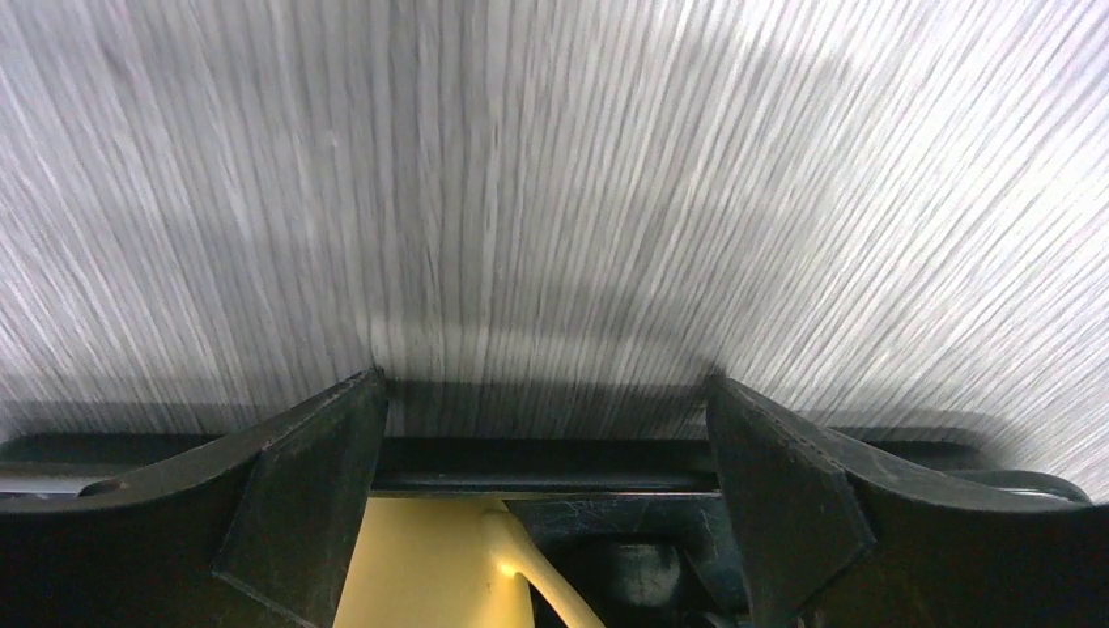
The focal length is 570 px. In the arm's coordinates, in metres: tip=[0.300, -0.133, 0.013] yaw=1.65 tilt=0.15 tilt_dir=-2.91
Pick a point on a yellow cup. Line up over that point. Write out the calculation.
Yellow cup: pixel (445, 559)
Where the gripper would land: (545, 382)
Gap right in the image ≈ -0.026 m
Gap up in the image ≈ -0.035 m
Image right, in the arm's axes = (cos(yaw), sin(yaw)) = (cos(1.65), sin(1.65)) = (-0.079, 0.997)
Image up, in the arm's axes = (-sin(yaw), cos(yaw)) = (-0.997, -0.079)
Move = gap right × image right + gap up × image up = -0.026 × (-0.079, 0.997) + (-0.035) × (-0.997, -0.079) = (0.037, -0.023) m
Goal = tip + move = (0.300, -0.133) + (0.037, -0.023) = (0.337, -0.156) m
Length of the move = √(0.037² + (-0.023)²) = 0.044 m
Lined up already (within 0.02 m)? 0.044 ≥ 0.02, so no
